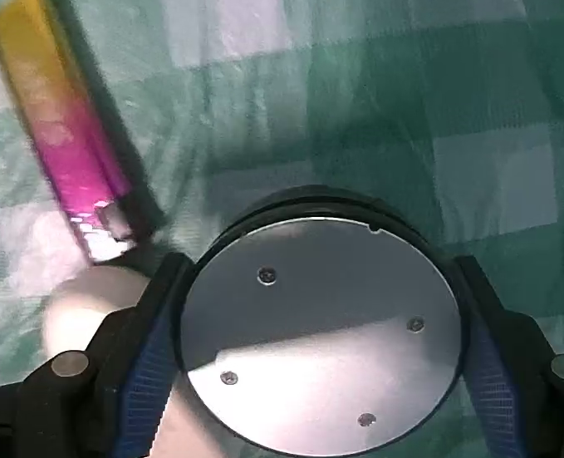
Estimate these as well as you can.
### Locate the yellow-pink lighter with one point. Write 'missing' for anything that's not in the picture.
column 61, row 115

### Find the distance between point column 131, row 213 and the camera. (in cm)
Looks like 13.6 cm.

### distance from camera to point column 107, row 402 in cm?
It's roughly 7.6 cm from the lens.

